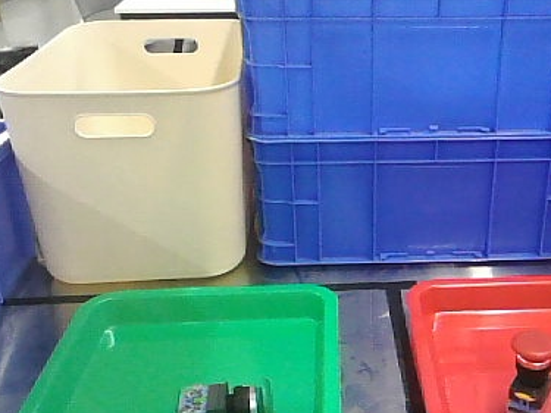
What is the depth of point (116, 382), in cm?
68.4
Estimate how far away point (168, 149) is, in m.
0.756
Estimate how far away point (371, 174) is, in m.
0.824
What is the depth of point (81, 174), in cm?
76.5
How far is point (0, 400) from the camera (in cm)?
65.9
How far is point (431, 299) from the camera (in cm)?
77.2
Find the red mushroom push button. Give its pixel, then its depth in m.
(534, 350), 0.596 m
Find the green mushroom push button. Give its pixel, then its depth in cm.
(202, 409), 60.7 cm
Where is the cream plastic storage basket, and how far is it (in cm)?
(128, 143), 75.0 cm
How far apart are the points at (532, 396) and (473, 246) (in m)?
0.288
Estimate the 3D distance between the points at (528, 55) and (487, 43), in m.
0.047
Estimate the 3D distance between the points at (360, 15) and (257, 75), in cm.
12.7
